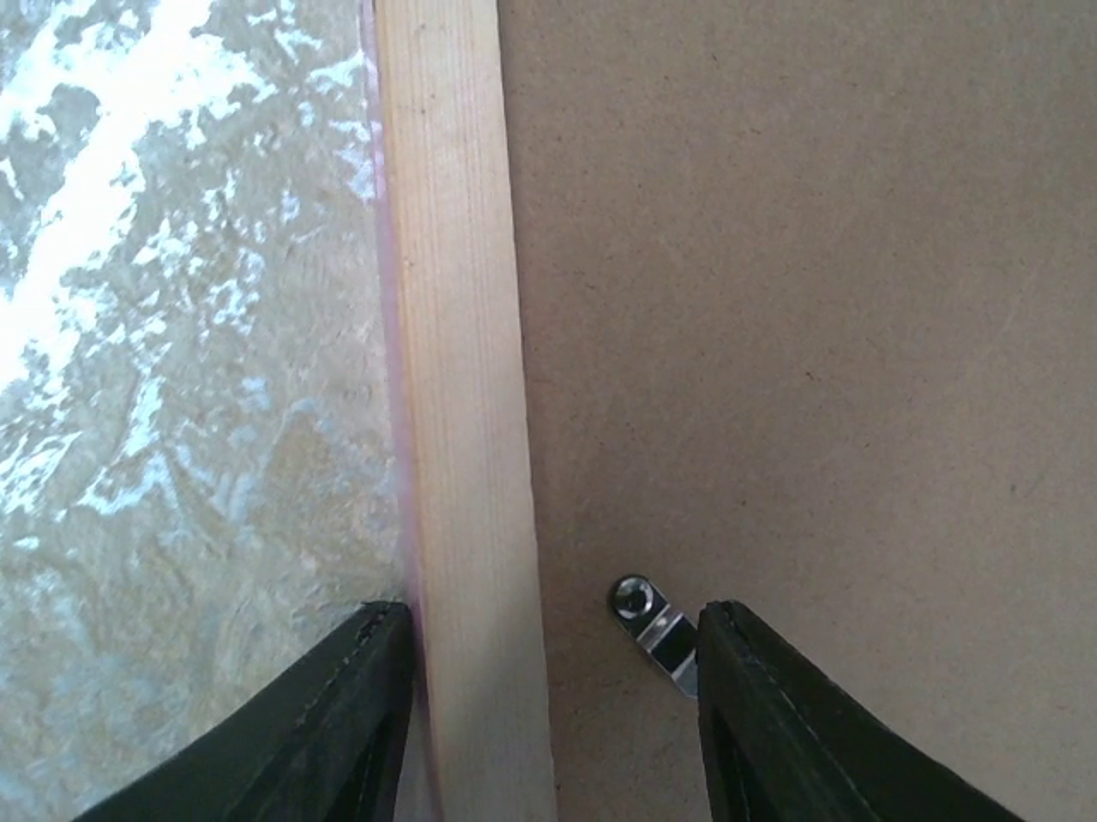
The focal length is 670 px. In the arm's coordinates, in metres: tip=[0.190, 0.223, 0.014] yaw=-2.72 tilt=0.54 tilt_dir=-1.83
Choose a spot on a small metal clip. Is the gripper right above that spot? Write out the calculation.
Small metal clip: pixel (660, 629)
Where the gripper would land: (540, 626)
Gap right in the image ≈ 0.020 m
Gap up in the image ≈ -0.004 m
Image right, in the arm's axes = (cos(yaw), sin(yaw)) = (cos(-2.72), sin(-2.72)) = (-0.912, -0.409)
Image up, in the arm's axes = (-sin(yaw), cos(yaw)) = (0.409, -0.912)
Move = gap right · image right + gap up · image up = 0.020 · (-0.912, -0.409) + (-0.004) · (0.409, -0.912) = (-0.020, -0.005) m
New position = tip + move = (0.190, 0.223) + (-0.020, -0.005) = (0.170, 0.218) m
Distance to move = √((-0.020)² + (-0.005)²) = 0.021 m
Lined up (within 0.02 m)? 0.021 ≥ 0.02, so no
